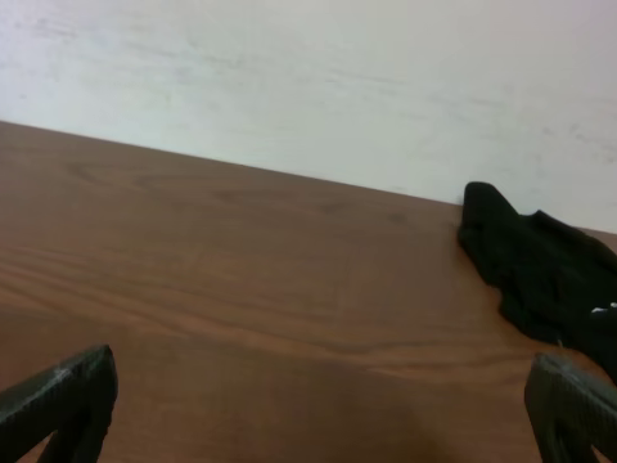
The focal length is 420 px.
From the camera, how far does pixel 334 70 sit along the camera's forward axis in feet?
1.790

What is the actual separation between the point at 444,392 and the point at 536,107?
0.414 m

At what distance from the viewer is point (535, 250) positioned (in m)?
0.454

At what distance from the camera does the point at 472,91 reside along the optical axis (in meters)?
0.538

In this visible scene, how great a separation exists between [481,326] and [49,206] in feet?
1.525

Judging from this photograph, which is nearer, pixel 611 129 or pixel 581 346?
pixel 581 346

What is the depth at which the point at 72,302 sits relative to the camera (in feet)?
1.120

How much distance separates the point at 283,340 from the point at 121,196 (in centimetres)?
28.9

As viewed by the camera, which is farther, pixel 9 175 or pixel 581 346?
pixel 9 175

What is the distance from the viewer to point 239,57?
55.3 centimetres

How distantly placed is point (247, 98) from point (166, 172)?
15.1 centimetres

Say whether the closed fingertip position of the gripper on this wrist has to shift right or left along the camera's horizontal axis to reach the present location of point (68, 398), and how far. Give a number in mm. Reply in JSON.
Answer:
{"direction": "left", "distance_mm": 48}

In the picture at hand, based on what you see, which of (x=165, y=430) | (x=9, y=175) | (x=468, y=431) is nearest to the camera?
(x=165, y=430)

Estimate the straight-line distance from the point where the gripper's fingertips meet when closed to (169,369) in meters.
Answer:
0.236

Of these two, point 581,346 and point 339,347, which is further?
point 581,346

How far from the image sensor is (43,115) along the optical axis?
2.058 ft

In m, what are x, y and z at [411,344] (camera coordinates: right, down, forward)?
(0.089, 0.096, 0.355)

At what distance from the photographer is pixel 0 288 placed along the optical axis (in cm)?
34.4

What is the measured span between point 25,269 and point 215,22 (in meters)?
0.368

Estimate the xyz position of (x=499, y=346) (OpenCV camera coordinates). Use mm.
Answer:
(171, 103, 366)

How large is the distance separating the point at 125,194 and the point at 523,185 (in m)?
0.538

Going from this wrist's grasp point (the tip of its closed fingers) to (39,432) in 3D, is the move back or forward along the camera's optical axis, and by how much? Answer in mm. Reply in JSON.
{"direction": "back", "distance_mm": 23}

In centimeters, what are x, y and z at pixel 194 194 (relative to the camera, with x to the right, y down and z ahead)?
(-14.3, -4.6, 52.9)

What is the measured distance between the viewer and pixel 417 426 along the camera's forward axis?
286 millimetres

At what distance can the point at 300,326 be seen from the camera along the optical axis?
1.165 ft

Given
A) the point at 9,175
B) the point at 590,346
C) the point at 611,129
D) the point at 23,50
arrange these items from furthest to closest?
the point at 23,50 > the point at 611,129 > the point at 9,175 > the point at 590,346

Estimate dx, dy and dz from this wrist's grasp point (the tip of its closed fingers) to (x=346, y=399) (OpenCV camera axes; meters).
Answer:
(0.025, 0.086, 0.203)
